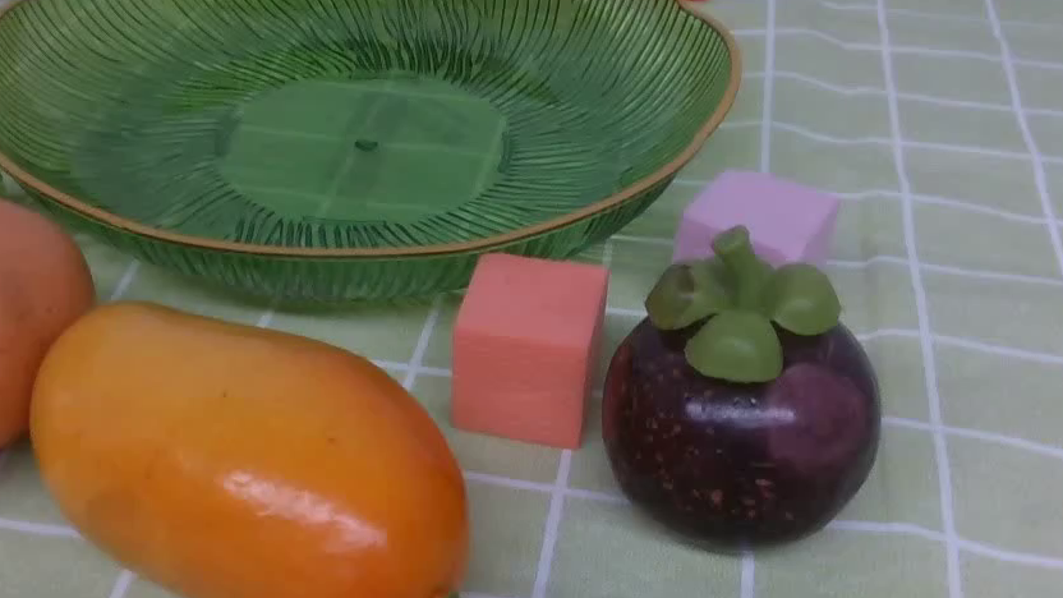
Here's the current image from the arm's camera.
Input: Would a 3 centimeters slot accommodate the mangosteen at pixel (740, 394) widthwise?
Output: Nope.
